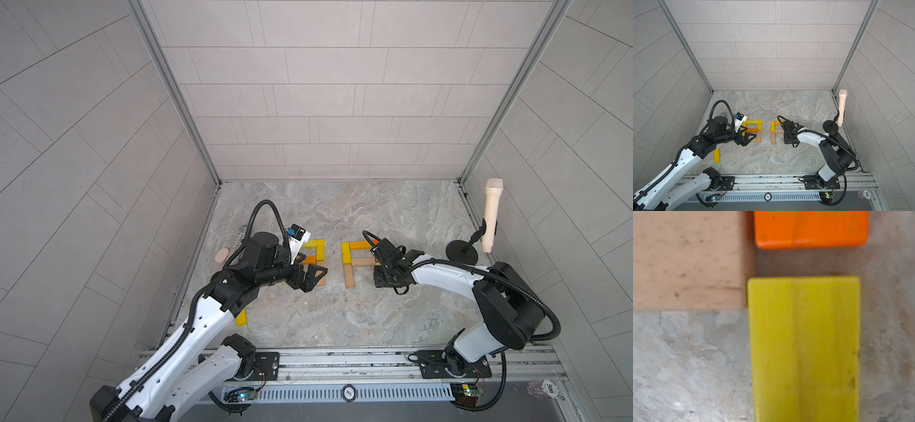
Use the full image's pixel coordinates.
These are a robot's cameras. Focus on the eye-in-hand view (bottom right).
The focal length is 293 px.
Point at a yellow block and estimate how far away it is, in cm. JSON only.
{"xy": [807, 406], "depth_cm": 8.0}
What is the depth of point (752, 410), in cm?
10.0
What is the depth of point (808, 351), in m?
0.08
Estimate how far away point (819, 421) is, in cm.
8.1
